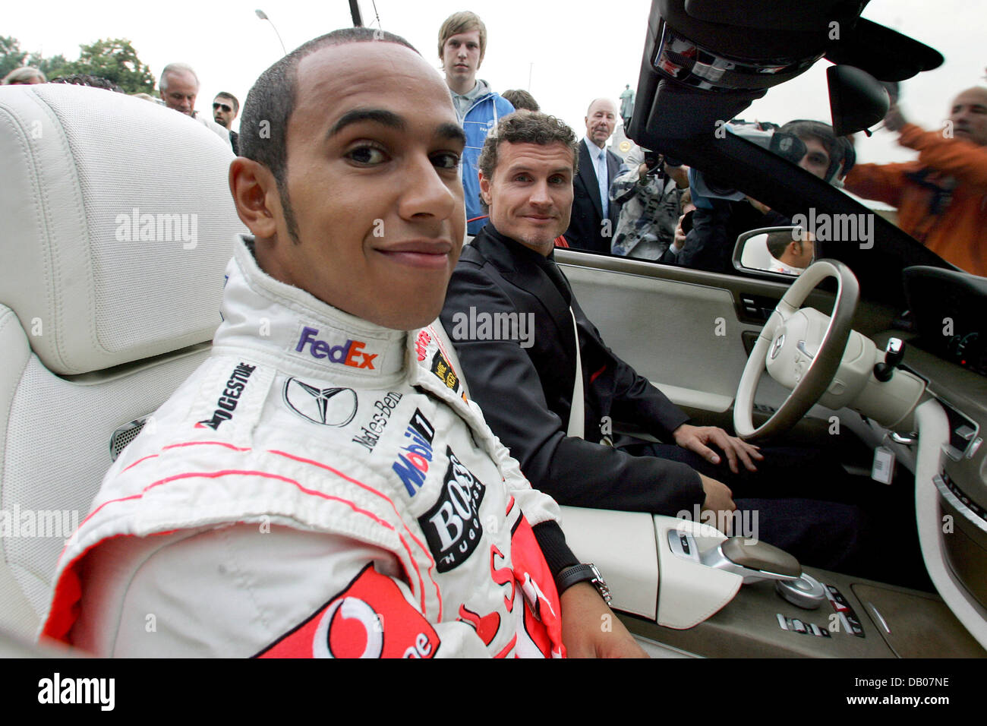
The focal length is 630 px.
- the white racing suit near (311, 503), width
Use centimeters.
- I'd put it at 41.3 cm.
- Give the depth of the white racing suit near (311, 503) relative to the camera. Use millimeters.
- About 530 mm from the camera.
